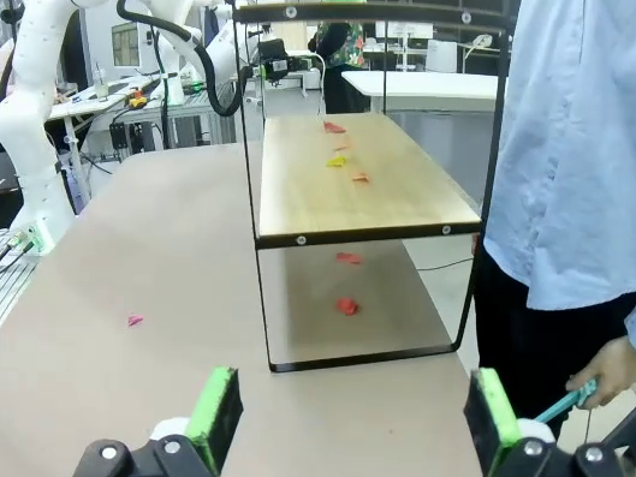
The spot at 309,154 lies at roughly 509 mm from the camera.
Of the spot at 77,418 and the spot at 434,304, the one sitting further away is the spot at 434,304.
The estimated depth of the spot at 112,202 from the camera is 930 mm.
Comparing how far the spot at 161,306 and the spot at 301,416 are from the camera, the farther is the spot at 161,306.
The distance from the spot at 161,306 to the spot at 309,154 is 282 mm.
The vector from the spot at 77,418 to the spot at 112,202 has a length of 635 mm.
